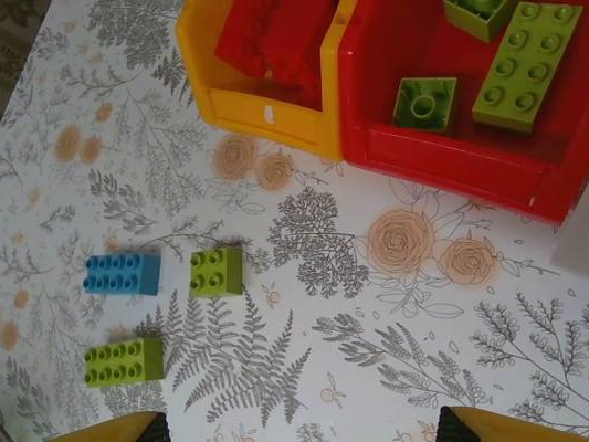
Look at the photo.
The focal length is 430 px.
Query: If the light blue lego at pixel (116, 273) were slid straight up to the top edge of the photo, would it still be in the left half?
[A] yes [B] no
Result: A
Query: In a left-right mirrored copy of this photo, which side shows the light blue lego at pixel (116, 273), left or right?
[A] right [B] left
Result: A
